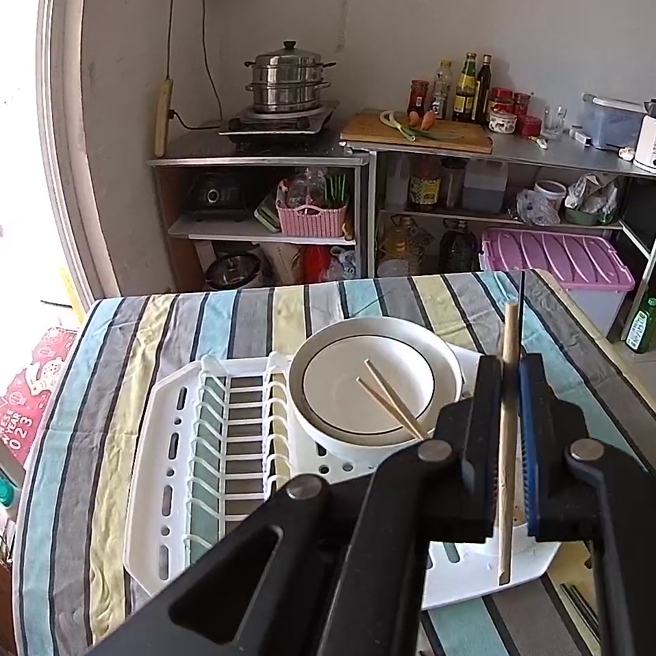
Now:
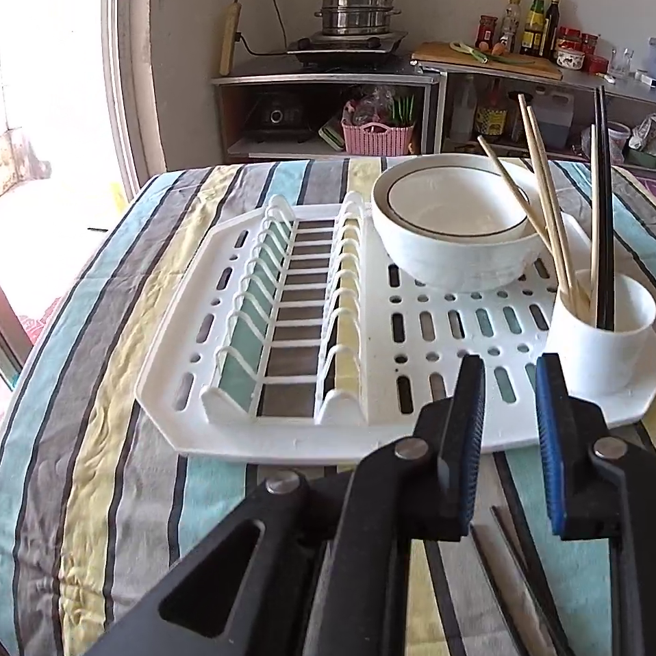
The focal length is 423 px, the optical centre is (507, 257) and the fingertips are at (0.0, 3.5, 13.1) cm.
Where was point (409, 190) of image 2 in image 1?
[322, 368]
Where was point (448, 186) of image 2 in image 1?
[359, 358]
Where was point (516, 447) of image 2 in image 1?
[437, 607]
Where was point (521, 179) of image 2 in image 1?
[429, 344]
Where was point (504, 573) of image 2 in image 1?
out of view
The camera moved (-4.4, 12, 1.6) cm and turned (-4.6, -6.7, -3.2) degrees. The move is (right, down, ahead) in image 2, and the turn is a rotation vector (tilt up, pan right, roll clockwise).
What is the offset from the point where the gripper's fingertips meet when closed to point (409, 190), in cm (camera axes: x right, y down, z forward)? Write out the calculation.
Match in image 1: (322, 368)
Lens distortion: too large to triangulate
Depth by eye ~ 35.2 cm
Right of the camera ~ -8.3 cm
Down from the camera ~ -5.8 cm
From the fingertips = (right, down, depth) - fingertips = (-8.3, -5.8, 35.2) - (0.0, 3.5, 13.1) = (-8.3, -9.3, 22.1) cm
Would closing now pinch that exact spot? no
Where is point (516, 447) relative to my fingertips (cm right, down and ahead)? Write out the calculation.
Match in image 1: (437, 607)
Lens distortion: too large to triangulate
Depth by eye ~ 23.5 cm
Right of the camera ~ 0.6 cm
Down from the camera ~ 11.4 cm
From the fingertips = (right, down, depth) - fingertips = (0.6, 11.4, 23.5) - (0.0, 3.5, 13.1) = (0.6, 7.9, 10.4) cm
Would closing now pinch that exact spot? no
